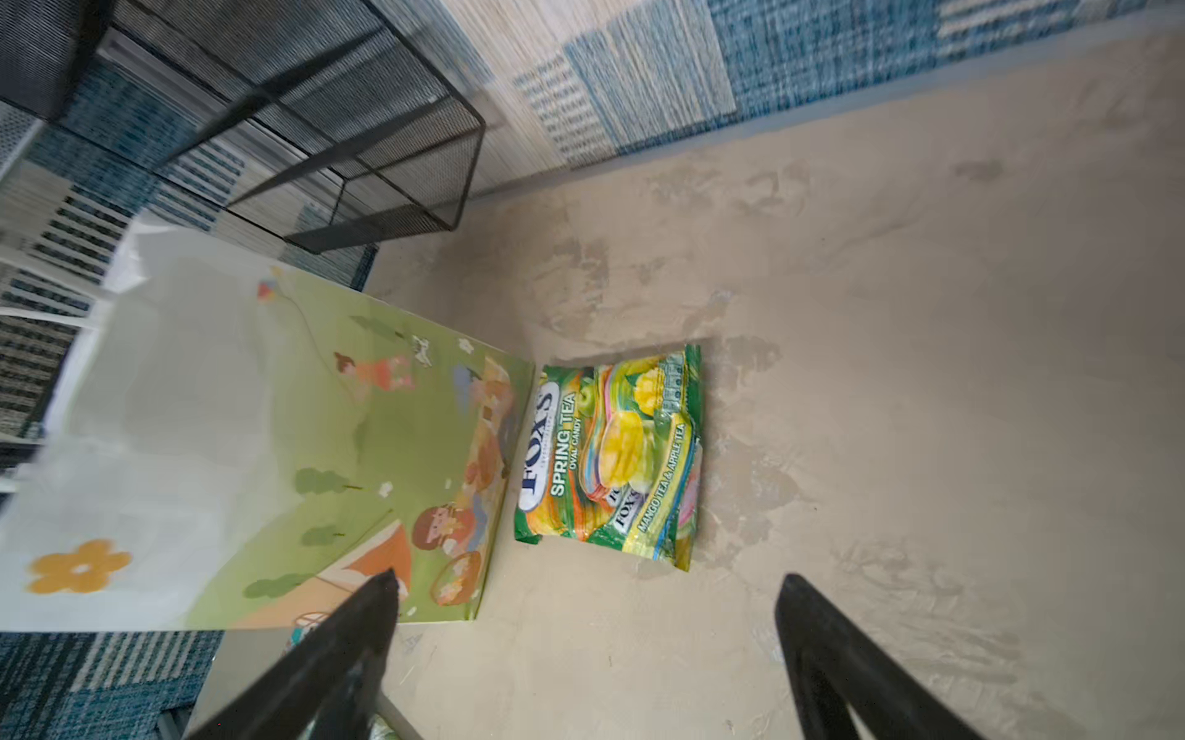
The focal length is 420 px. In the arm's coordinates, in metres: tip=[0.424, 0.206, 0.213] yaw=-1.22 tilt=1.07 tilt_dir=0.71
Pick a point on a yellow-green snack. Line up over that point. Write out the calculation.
Yellow-green snack: at (611, 471)
Spot straight below the gripper: (764, 603)
Error right in the picture ≈ -0.080 m
Error up in the picture ≈ 0.076 m
Picture right, in the arm's axes = (cos(yaw), sin(yaw)) = (cos(-1.22), sin(-1.22)) = (0.344, -0.939)
Picture up, in the arm's axes = (-sin(yaw), cos(yaw)) = (0.939, 0.344)
Move = error right * picture right + error up * picture up = -0.080 * (0.344, -0.939) + 0.076 * (0.939, 0.344) = (0.044, 0.101) m
New position = tip + move = (0.424, 0.206) + (0.044, 0.101) = (0.468, 0.307) m
Length of the move = sqrt(0.044^2 + 0.101^2) = 0.110 m
Lined up before moving (within 0.02 m)? 0.110 >= 0.02, so no
